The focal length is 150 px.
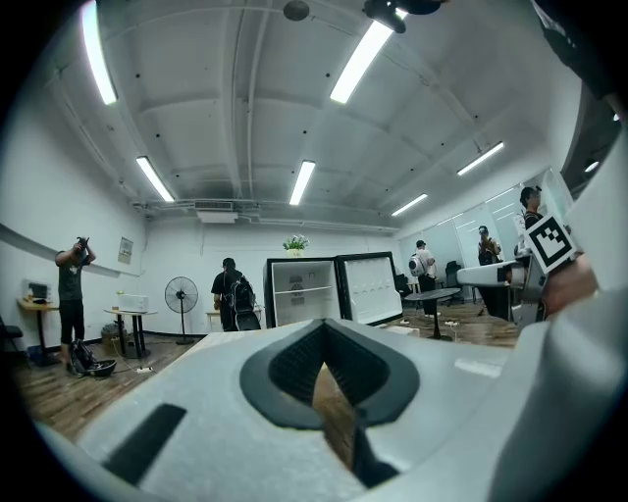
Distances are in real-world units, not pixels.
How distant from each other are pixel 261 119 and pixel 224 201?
6.377ft

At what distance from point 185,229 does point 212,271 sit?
141.2 cm

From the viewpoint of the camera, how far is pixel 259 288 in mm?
3582

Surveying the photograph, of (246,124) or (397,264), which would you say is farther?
(397,264)

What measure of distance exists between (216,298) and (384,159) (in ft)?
14.163

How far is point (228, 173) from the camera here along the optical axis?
2.698 meters

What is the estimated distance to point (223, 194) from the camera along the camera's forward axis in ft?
10.819

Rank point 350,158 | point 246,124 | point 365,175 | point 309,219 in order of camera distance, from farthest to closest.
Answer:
point 309,219 > point 365,175 > point 350,158 > point 246,124

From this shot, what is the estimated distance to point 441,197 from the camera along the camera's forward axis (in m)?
3.926

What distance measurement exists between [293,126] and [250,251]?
10.000ft

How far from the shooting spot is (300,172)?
2201 millimetres

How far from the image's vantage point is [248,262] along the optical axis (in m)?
3.666

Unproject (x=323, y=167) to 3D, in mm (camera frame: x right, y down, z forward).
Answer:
(151, -1933, 3212)

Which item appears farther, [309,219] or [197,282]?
[309,219]

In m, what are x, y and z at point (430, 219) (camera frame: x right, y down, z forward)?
(3.867, -1.034, 4.289)

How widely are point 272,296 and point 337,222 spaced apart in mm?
4145

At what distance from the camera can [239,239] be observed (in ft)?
12.259

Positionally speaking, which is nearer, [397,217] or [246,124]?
[246,124]

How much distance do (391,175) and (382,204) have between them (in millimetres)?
1521

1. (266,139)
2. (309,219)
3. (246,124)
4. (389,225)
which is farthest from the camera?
(389,225)

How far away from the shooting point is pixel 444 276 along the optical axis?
3768mm

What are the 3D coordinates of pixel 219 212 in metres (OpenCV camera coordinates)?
(-2.269, -0.865, 3.035)

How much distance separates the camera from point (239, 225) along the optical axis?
3827 mm
